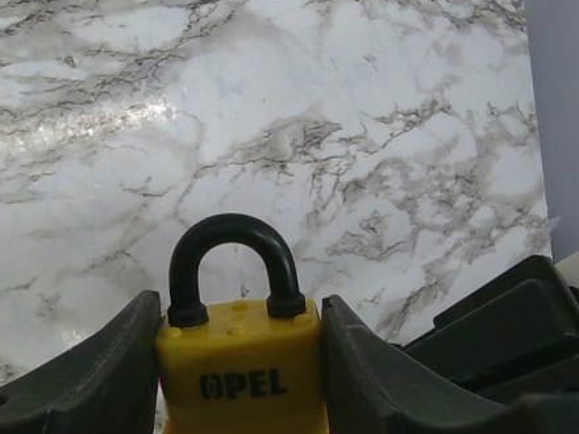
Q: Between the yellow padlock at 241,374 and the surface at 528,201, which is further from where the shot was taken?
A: the surface at 528,201
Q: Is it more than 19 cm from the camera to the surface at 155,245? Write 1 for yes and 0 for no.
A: 1
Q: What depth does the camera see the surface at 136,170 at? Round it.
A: 32 cm
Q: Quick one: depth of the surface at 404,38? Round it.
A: 46 cm
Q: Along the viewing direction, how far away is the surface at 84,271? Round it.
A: 30 cm
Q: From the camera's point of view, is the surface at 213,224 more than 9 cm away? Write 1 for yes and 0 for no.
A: 1
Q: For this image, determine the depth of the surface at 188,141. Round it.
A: 34 cm
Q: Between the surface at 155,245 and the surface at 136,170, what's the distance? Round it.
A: 5 cm
